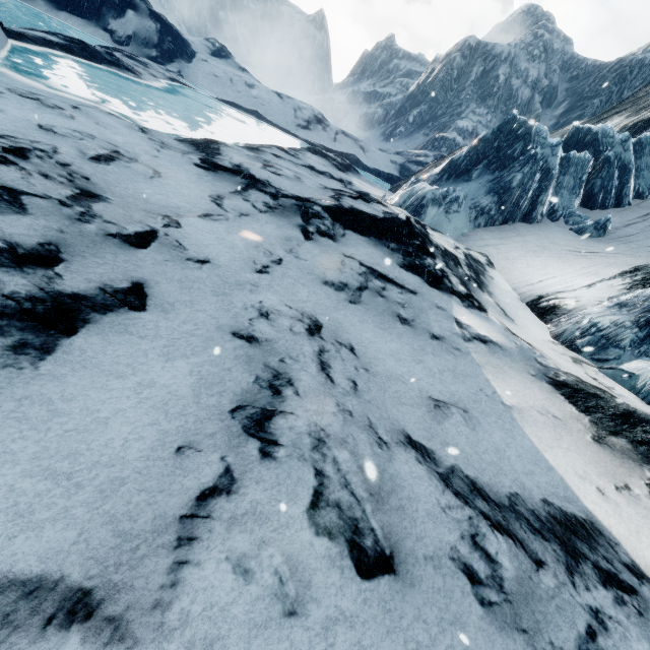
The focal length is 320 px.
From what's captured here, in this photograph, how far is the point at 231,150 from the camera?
11.8 m

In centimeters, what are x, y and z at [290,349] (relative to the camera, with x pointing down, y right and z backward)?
(36, -49, -471)

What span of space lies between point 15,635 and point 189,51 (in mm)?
44773

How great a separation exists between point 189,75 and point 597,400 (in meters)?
41.1

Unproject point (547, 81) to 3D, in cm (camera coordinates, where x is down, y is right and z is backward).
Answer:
(-4067, 3728, -5434)

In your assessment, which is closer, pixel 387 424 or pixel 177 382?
pixel 177 382

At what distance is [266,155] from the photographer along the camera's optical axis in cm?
1464

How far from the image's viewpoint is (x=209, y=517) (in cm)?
262

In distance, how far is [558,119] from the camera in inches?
2152

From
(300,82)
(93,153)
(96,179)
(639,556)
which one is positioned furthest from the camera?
(300,82)

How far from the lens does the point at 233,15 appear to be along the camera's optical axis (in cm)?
6806

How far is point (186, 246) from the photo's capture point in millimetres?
5707

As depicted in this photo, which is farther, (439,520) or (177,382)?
(177,382)

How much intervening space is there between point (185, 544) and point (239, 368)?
202cm

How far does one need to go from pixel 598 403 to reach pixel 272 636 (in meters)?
7.69

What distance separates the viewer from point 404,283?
8.60m

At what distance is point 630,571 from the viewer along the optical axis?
3.69 meters

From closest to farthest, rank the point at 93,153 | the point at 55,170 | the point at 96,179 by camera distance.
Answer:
the point at 55,170
the point at 96,179
the point at 93,153

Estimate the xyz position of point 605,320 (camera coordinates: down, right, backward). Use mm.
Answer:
(-159, 9768, -11305)

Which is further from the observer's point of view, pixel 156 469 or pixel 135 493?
pixel 156 469

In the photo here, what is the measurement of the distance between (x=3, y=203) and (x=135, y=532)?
14.7 ft

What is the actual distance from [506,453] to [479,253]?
1350 cm

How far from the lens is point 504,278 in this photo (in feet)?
49.7
